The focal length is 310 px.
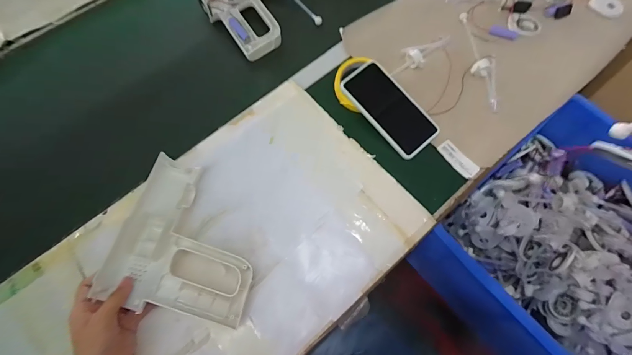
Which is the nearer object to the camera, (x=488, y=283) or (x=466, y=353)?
(x=488, y=283)

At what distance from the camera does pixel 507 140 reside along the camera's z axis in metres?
0.497

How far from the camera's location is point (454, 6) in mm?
602

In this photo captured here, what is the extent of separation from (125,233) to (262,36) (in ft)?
1.353

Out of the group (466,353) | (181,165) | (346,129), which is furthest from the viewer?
(466,353)

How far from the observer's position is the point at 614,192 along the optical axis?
60.7 centimetres

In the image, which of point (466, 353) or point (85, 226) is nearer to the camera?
point (85, 226)

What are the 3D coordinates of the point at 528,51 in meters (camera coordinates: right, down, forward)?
(0.392, -0.232, 0.566)

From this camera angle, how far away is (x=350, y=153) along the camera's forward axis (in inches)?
19.91

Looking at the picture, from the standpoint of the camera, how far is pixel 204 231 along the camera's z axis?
1.498ft

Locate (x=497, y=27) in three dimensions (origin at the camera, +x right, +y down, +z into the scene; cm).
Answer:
(34.1, -28.2, 57.6)

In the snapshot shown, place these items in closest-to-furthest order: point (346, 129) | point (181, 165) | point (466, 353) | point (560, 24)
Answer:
point (181, 165)
point (346, 129)
point (560, 24)
point (466, 353)

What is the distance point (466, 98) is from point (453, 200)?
187 millimetres

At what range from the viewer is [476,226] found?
0.601m

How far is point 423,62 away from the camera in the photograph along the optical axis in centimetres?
54.0

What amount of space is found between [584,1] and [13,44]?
1.227 metres

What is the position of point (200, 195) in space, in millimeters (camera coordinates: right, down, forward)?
(-175, 28, 465)

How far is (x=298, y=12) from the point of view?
59.8 cm

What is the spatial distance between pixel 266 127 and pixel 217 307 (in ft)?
0.923

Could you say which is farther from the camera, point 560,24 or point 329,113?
point 560,24

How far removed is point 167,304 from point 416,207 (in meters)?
0.368

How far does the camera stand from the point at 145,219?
423mm

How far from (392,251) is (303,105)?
279mm
